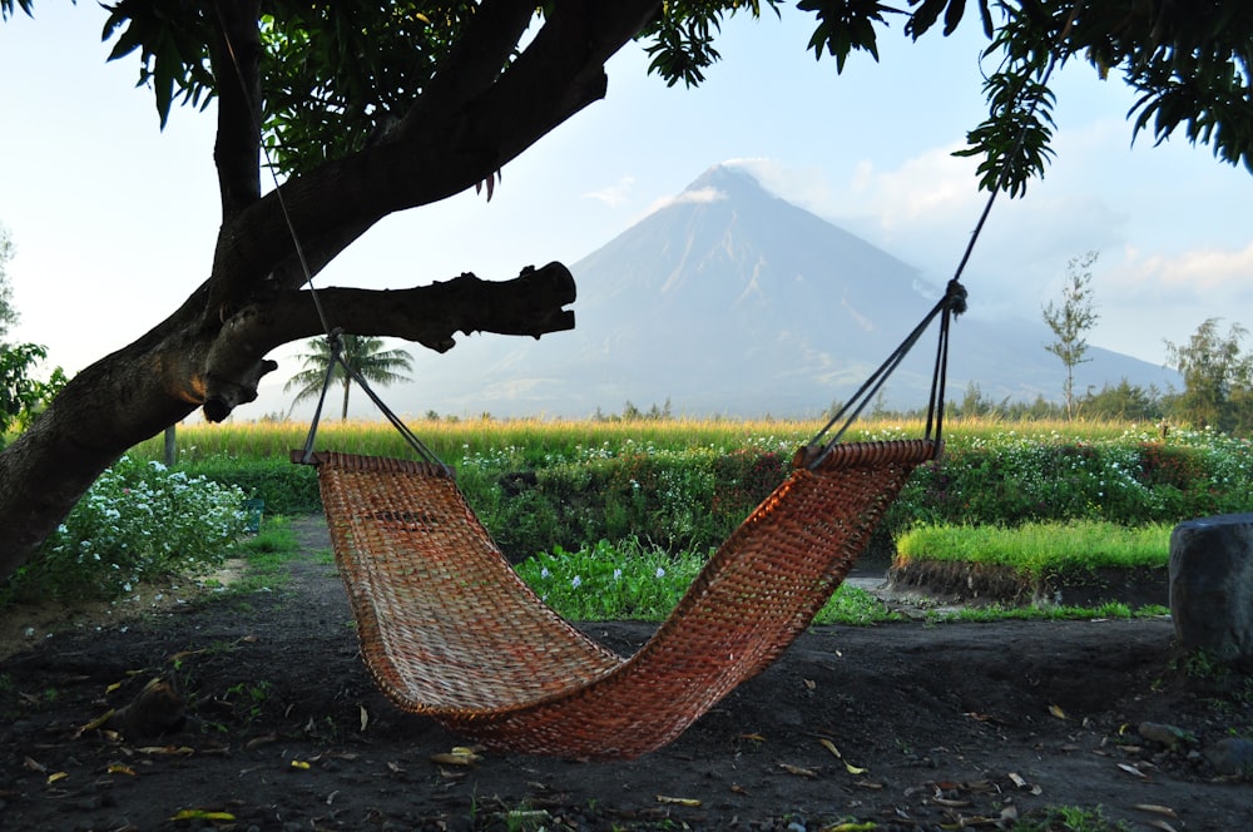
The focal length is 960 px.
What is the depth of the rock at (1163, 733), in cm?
257.6
